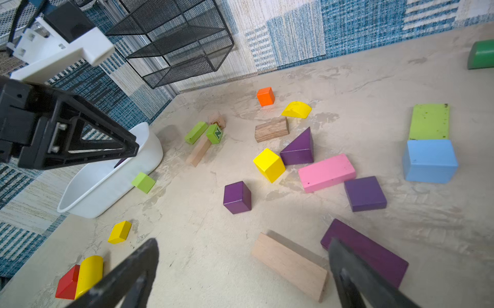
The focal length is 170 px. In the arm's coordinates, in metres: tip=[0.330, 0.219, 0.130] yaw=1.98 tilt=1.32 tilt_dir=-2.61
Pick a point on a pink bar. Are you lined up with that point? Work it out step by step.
Pink bar: pixel (332, 171)
Spot straight below the gripper: (296, 295)
Gap right in the image ~ 0.071 m
Gap up in the image ~ 0.106 m
Image right, in the arm's axes = (cos(yaw), sin(yaw)) = (cos(1.98), sin(1.98)) = (-0.398, 0.917)
Image up, in the arm's axes = (-sin(yaw), cos(yaw)) = (-0.917, -0.398)
Move = gap right * image right + gap up * image up = 0.071 * (-0.398, 0.917) + 0.106 * (-0.917, -0.398) = (-0.125, 0.023) m
New position = tip + move = (0.330, 0.219) + (-0.125, 0.023) = (0.205, 0.242) m
Distance to move = sqrt((-0.125)**2 + 0.023**2) = 0.127 m
Lined up (within 0.02 m)? 0.127 >= 0.02, so no
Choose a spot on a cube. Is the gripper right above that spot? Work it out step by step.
Cube: pixel (237, 199)
Spot straight below the gripper: (296, 295)
Gap right in the image ~ -0.049 m
Gap up in the image ~ 0.092 m
Image right, in the arm's axes = (cos(yaw), sin(yaw)) = (cos(1.98), sin(1.98)) = (-0.398, 0.917)
Image up, in the arm's axes = (-sin(yaw), cos(yaw)) = (-0.917, -0.398)
Move = gap right * image right + gap up * image up = -0.049 * (-0.398, 0.917) + 0.092 * (-0.917, -0.398) = (-0.065, -0.082) m
New position = tip + move = (0.330, 0.219) + (-0.065, -0.082) = (0.265, 0.137) m
Distance to move = sqrt((-0.065)**2 + (-0.082)**2) = 0.105 m
Lined up (within 0.02 m)? 0.105 >= 0.02, so no
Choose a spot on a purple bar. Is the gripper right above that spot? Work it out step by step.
Purple bar: pixel (364, 191)
Spot straight below the gripper: (296, 295)
Gap right in the image ~ 0.091 m
Gap up in the image ~ 0.073 m
Image right, in the arm's axes = (cos(yaw), sin(yaw)) = (cos(1.98), sin(1.98)) = (-0.398, 0.917)
Image up, in the arm's axes = (-sin(yaw), cos(yaw)) = (-0.917, -0.398)
Move = gap right * image right + gap up * image up = 0.091 * (-0.398, 0.917) + 0.073 * (-0.917, -0.398) = (-0.103, 0.054) m
New position = tip + move = (0.330, 0.219) + (-0.103, 0.054) = (0.227, 0.273) m
Distance to move = sqrt((-0.103)**2 + 0.054**2) = 0.116 m
Lined up (within 0.02 m)? 0.116 >= 0.02, so no
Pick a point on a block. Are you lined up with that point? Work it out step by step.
Block: pixel (429, 157)
Spot straight below the gripper: (296, 295)
Gap right in the image ~ 0.151 m
Gap up in the image ~ 0.081 m
Image right, in the arm's axes = (cos(yaw), sin(yaw)) = (cos(1.98), sin(1.98)) = (-0.398, 0.917)
Image up, in the arm's axes = (-sin(yaw), cos(yaw)) = (-0.917, -0.398)
Move = gap right * image right + gap up * image up = 0.151 * (-0.398, 0.917) + 0.081 * (-0.917, -0.398) = (-0.134, 0.106) m
New position = tip + move = (0.330, 0.219) + (-0.134, 0.106) = (0.196, 0.325) m
Distance to move = sqrt((-0.134)**2 + 0.106**2) = 0.171 m
Lined up (within 0.02 m)? 0.171 >= 0.02, so no
